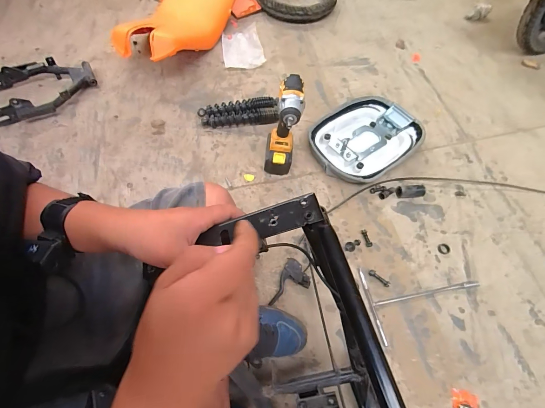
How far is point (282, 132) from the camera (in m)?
0.724
